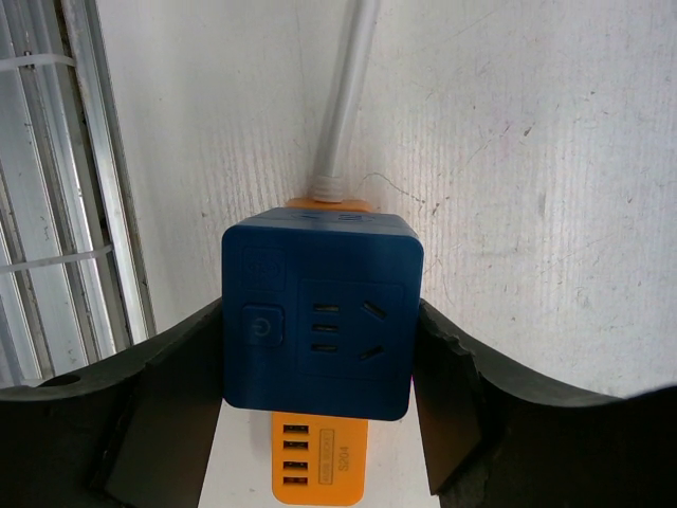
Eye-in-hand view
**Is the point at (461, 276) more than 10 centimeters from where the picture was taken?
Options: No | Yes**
Yes

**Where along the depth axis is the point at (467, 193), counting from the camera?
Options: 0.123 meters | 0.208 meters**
0.208 meters

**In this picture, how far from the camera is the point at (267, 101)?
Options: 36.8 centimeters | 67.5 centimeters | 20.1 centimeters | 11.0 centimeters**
20.1 centimeters

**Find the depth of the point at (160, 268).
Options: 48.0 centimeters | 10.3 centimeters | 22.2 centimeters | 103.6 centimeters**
22.2 centimeters

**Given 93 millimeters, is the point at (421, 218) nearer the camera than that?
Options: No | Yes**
No

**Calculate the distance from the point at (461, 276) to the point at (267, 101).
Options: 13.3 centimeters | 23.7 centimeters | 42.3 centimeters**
13.3 centimeters

